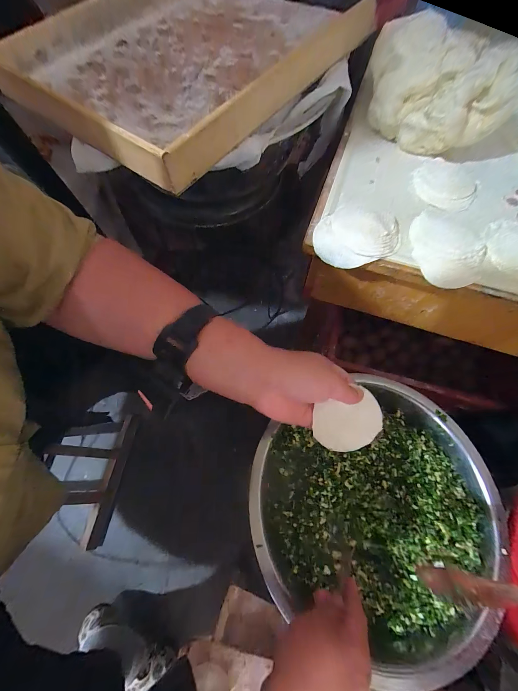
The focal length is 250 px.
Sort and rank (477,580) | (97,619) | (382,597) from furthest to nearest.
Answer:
(97,619) > (382,597) > (477,580)

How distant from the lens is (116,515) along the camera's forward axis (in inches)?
26.62

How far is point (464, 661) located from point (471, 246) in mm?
468

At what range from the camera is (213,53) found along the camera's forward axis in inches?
15.08

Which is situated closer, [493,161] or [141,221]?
[493,161]

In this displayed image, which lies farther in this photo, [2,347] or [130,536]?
[130,536]

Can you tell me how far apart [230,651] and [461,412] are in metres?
0.55

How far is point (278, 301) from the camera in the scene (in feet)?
3.37

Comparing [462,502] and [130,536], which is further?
[130,536]

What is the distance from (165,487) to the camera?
716 mm

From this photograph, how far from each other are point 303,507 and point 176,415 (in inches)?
18.85

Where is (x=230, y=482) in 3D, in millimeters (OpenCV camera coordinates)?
(-82, 395, 724)

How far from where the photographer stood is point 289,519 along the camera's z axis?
36.5 cm

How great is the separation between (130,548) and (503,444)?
0.87 metres

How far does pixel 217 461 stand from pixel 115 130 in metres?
0.74

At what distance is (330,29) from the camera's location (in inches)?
11.57

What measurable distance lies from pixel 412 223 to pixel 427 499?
372mm

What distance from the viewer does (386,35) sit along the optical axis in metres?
0.30

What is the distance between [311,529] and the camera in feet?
1.15

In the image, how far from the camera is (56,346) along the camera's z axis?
33.4cm

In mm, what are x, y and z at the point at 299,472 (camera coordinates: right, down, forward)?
(62, 193, 382)

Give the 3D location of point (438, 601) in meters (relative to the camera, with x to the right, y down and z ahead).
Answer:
(0.228, 0.326, 0.319)

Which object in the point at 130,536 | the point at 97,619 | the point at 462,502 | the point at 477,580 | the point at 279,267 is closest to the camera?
the point at 477,580
